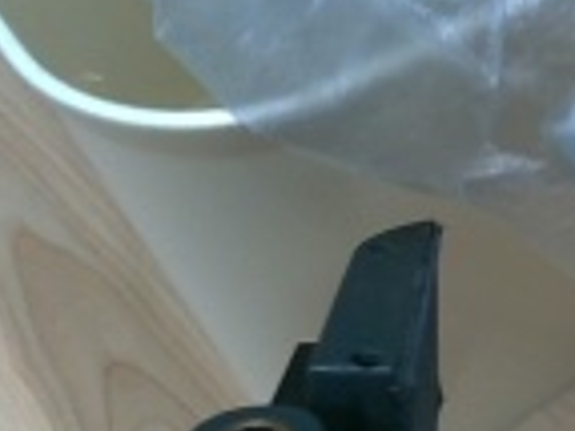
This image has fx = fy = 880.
Pixel (146, 324) has a depth from the camera of 250 mm.
The distance of pixel (347, 412) from pixel (396, 380) is about 5 mm.
Measured from the camera, pixel (480, 352) sits behind pixel (347, 412) by 105 mm.
As the crow flies, pixel (18, 171) to pixel (480, 352) is 170 mm.
The straight-line distance between pixel (146, 324) and pixel (130, 364) is 12 mm.
Pixel (130, 364) appears at a camera distance of 244 mm.
In the comparison between pixel (18, 171) and pixel (396, 380), the closer to the camera is pixel (396, 380).
Pixel (74, 356) lies at roughly 248 mm from the camera.
